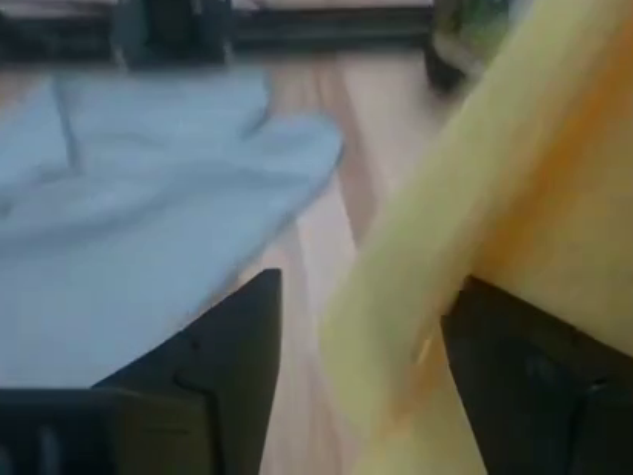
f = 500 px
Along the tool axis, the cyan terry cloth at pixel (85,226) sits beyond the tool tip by 267 millimetres.
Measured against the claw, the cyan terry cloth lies left.
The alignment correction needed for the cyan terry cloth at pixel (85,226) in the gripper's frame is 194 millimetres to the left and 102 millimetres down.
